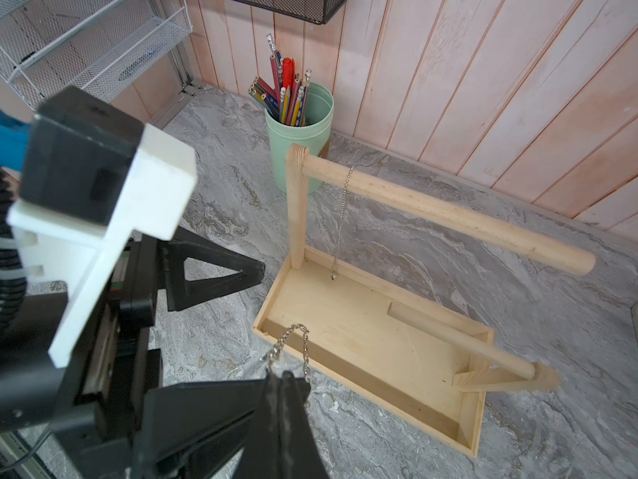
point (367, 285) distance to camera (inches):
17.8
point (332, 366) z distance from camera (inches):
15.8
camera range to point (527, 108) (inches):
18.0
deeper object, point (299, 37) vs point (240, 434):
point (299, 37)
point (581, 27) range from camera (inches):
14.7
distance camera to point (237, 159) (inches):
22.2
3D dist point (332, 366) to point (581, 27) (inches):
20.1
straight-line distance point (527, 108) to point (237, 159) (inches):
19.9
